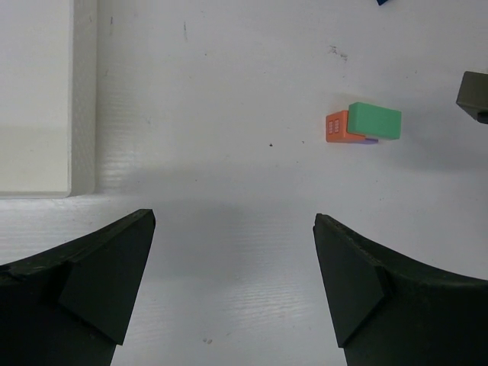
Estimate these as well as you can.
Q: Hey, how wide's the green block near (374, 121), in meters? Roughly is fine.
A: 0.03
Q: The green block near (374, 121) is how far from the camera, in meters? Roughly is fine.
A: 0.30
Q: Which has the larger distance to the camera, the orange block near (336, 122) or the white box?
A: orange block
